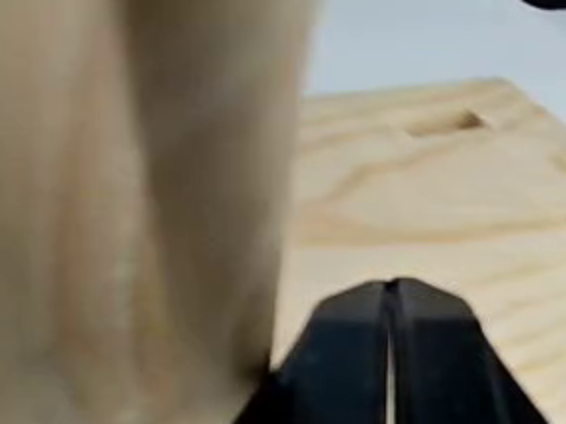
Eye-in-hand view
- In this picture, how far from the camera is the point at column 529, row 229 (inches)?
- 7.3 inches.
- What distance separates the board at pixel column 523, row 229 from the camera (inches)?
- 7.3 inches.
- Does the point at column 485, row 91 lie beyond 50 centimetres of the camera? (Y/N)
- N.
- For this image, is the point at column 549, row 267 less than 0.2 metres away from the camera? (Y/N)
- Y.
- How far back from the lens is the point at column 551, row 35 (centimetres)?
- 37.7 centimetres.
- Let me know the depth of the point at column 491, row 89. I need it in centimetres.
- 25.6 centimetres.
